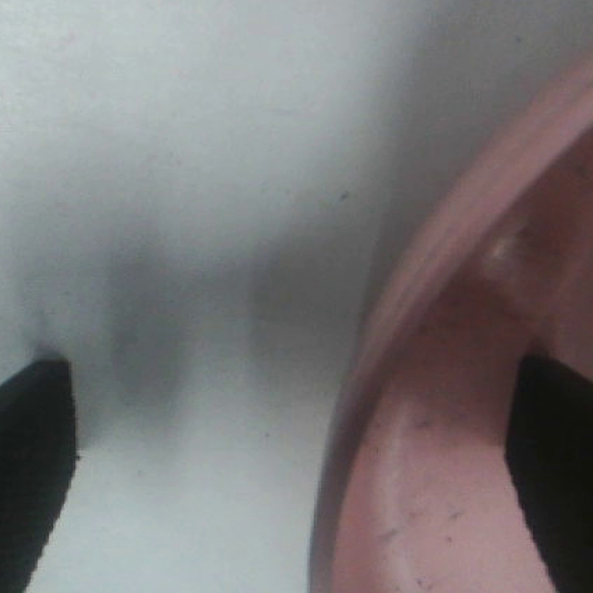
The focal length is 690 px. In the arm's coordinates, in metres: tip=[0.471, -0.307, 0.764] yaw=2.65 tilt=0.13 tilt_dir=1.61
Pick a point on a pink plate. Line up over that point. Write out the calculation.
Pink plate: at (431, 274)
Going straight down, the gripper lands at: (289, 384)
Error right in the image ≈ 0.022 m
Error up in the image ≈ 0.027 m
Image right, in the arm's axes = (cos(yaw), sin(yaw)) = (cos(2.65), sin(2.65)) = (-0.882, 0.472)
Image up, in the arm's axes = (-sin(yaw), cos(yaw)) = (-0.472, -0.882)
Move = error right × image right + error up × image up = 0.022 × (-0.882, 0.472) + 0.027 × (-0.472, -0.882) = (-0.032, -0.013) m
Goal = tip + move = (0.471, -0.307) + (-0.032, -0.013) = (0.439, -0.320) m
Distance to move = √((-0.032)² + (-0.013)²) = 0.035 m
Lined up to begin with (within 0.02 m)? 0.035 ≥ 0.02, so no
